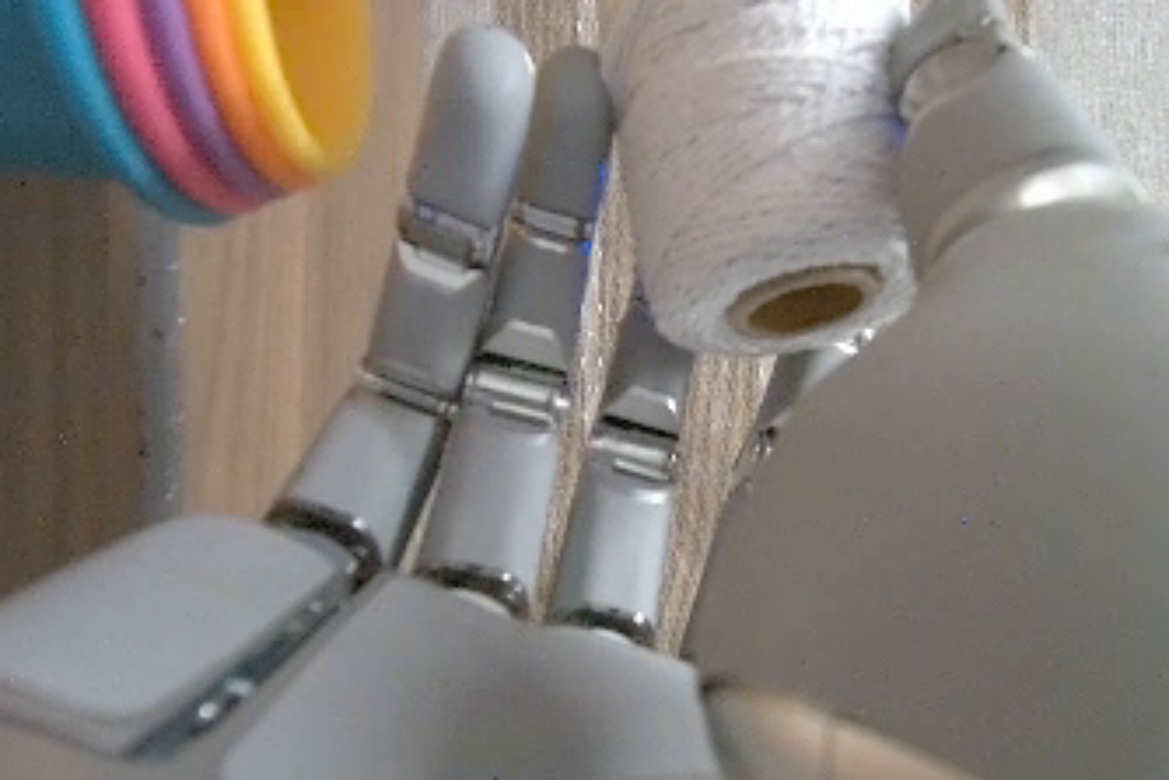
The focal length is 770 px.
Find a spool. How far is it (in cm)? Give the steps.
Pixel: (740, 29)
Edges: (607, 81), (892, 42)
Span in pixels = √((892 - 607)² + (81 - 42)²) = 288 px
True span ≈ 4.2 cm
Depth = focal length · true span / span in pixels = 770 · 4.2 / 288 = 11.2 cm
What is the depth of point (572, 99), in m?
0.121
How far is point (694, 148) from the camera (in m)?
0.108
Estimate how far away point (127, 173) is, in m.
0.110
